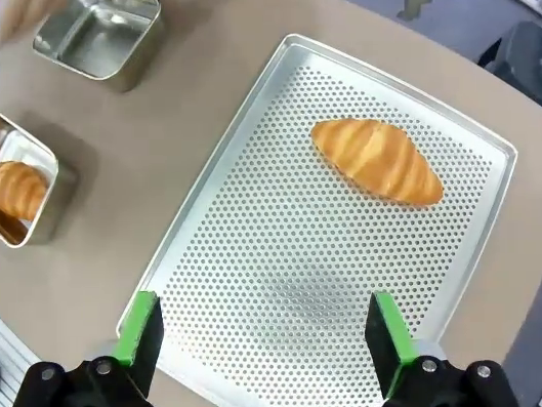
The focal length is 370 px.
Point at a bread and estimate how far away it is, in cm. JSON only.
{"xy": [371, 152], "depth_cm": 33.5}
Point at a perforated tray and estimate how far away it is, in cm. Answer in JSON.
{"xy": [274, 255], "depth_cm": 38.0}
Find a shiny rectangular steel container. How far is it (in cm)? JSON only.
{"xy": [105, 37], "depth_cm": 46.1}
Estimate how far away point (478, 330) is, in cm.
33.8
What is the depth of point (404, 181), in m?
0.338
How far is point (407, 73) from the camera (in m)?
0.396
